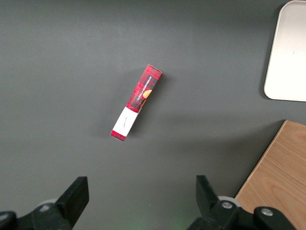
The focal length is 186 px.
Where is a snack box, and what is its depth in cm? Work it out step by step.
Pixel: (136, 102)
Edge pixels: (116, 138), (155, 68)
Size in the image = sqrt((155 - 116)^2 + (138 - 68)^2) = 80 px
Actual size ≈ 21.5 cm
Distance = focal length * actual size / size in the image = 186 * 21.5 / 80 = 50.0 cm
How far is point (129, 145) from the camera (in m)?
0.584
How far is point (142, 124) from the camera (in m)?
0.568
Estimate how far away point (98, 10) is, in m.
0.485
